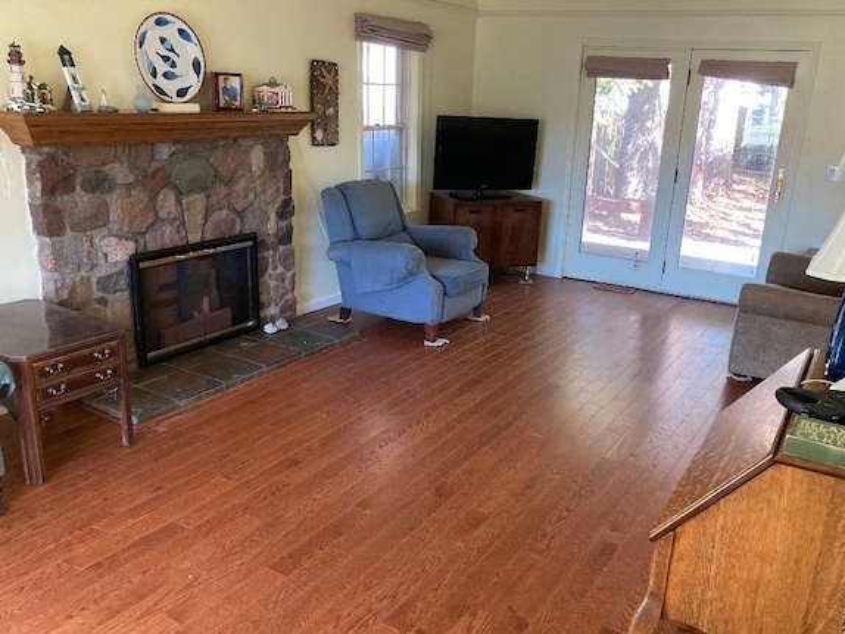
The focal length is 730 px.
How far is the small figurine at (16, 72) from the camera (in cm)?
314.8
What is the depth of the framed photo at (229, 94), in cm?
418.8
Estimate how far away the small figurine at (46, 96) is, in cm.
328.9
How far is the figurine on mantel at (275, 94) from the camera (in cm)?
444.5
